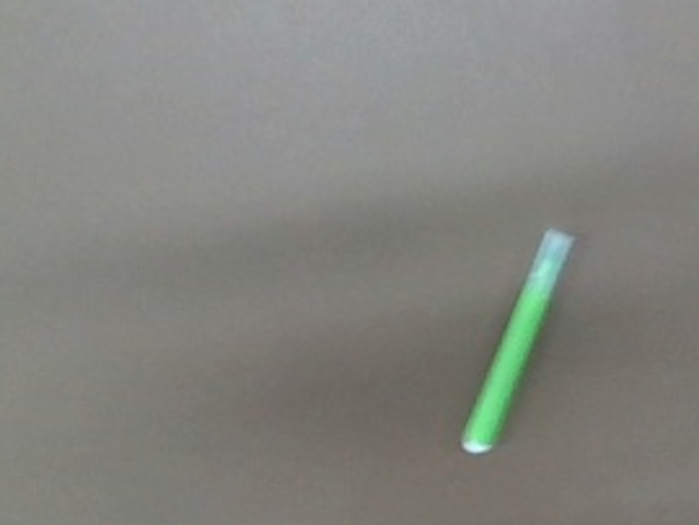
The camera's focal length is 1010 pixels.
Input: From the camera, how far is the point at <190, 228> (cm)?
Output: 55 cm
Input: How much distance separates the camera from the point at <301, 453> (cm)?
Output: 58 cm
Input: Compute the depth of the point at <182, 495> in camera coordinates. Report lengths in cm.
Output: 59 cm
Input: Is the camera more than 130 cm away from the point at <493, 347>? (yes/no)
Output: no
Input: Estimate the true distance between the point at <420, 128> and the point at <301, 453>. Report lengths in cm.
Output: 20 cm
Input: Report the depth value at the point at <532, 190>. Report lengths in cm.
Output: 54 cm
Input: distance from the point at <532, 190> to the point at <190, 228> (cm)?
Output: 19 cm
